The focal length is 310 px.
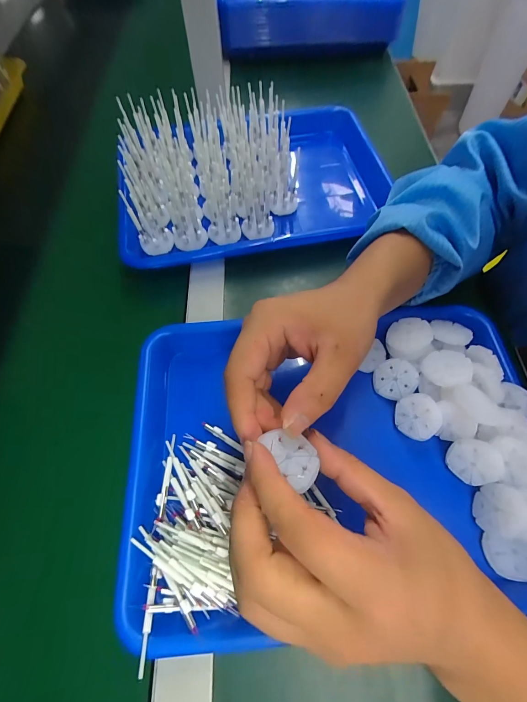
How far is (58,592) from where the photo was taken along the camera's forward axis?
555 mm

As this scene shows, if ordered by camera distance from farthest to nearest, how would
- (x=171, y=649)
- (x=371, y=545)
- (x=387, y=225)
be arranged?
(x=387, y=225) > (x=171, y=649) > (x=371, y=545)

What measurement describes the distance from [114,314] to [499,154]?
714mm

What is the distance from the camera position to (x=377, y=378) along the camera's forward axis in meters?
0.289

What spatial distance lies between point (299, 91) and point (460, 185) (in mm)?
573

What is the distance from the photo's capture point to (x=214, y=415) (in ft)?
0.955

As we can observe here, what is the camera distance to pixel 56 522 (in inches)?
24.89

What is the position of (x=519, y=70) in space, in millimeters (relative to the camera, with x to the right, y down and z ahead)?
(1334, -1442, 1739)

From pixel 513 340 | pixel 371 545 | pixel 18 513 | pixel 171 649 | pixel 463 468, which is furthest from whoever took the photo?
pixel 18 513

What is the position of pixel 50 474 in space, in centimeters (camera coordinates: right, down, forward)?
(-46.0, 27.1, 66.7)

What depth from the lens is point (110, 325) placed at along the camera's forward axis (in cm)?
73.9

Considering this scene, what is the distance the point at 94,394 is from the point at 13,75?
57.5 centimetres

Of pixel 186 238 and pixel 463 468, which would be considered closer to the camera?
pixel 463 468

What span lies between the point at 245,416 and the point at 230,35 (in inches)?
26.81

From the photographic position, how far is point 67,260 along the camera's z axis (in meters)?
0.639

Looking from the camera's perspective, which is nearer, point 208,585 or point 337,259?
point 208,585

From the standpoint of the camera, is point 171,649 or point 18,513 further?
point 18,513

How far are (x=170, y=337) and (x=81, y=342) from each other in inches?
20.49

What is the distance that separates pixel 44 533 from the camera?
2.007 ft

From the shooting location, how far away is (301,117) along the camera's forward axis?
0.476m

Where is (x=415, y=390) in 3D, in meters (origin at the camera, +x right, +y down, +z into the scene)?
(0.137, 0.038, 0.277)

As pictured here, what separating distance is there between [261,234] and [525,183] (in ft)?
0.816

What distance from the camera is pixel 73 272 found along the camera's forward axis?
0.655 meters
